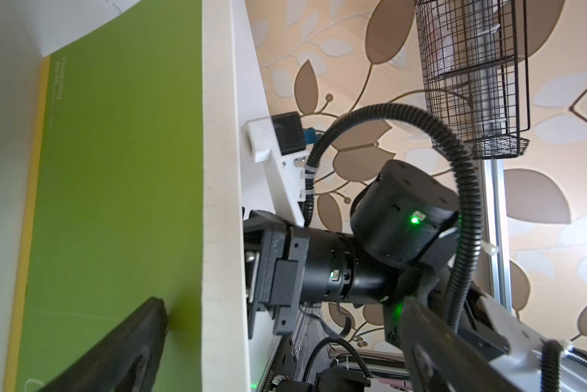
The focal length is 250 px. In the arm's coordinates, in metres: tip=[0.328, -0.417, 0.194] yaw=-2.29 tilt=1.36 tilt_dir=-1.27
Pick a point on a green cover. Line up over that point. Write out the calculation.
Green cover: pixel (114, 180)
Going straight down, the gripper lands at: (35, 313)
Gap right in the image ≈ -0.032 m, after correcting for the viewing angle (in raw pixels, the point is right of the landing spot)
Gap up in the image ≈ 0.053 m
Image right, in the arm's axes = (cos(yaw), sin(yaw)) = (cos(-2.29), sin(-2.29)) = (-0.659, -0.752)
Image up, in the arm's axes = (-sin(yaw), cos(yaw)) = (0.752, -0.659)
Move = gap right × image right + gap up × image up = -0.032 × (-0.659, -0.752) + 0.053 × (0.752, -0.659) = (0.061, -0.011) m
Goal = tip + move = (0.328, -0.417) + (0.061, -0.011) = (0.389, -0.428) m
Length of the move = √(0.061² + (-0.011)²) = 0.062 m
Already lined up (within 0.02 m)? 0.062 ≥ 0.02, so no
